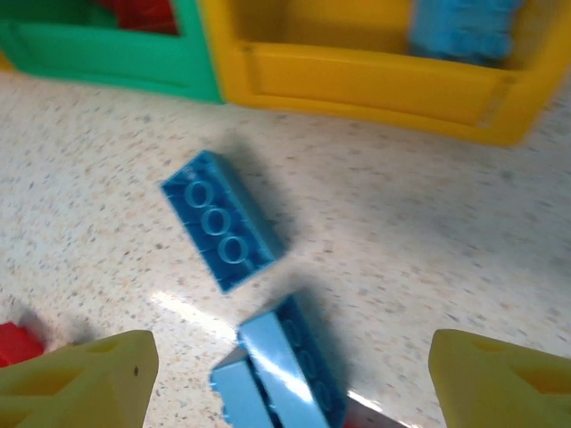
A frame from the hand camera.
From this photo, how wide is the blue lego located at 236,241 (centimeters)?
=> 3.5 cm
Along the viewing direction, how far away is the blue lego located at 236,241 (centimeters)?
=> 17.0 cm
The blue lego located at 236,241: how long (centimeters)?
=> 6.2 cm
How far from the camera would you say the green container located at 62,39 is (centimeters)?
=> 16.1 cm
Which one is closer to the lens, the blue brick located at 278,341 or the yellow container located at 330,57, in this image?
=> the yellow container
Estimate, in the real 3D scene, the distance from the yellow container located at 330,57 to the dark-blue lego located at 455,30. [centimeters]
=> 4.7 cm
